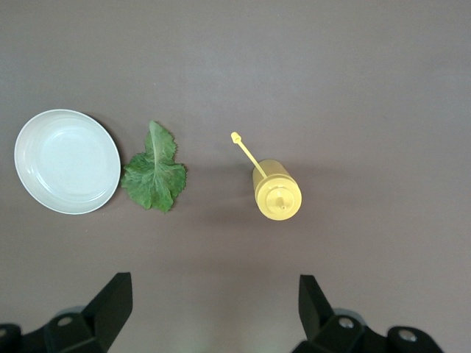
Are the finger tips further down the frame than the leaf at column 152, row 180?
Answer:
yes
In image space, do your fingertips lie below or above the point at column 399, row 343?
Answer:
above
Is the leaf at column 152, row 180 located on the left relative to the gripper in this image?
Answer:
yes
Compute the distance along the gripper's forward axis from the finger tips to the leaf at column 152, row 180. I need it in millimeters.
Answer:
about 379 mm
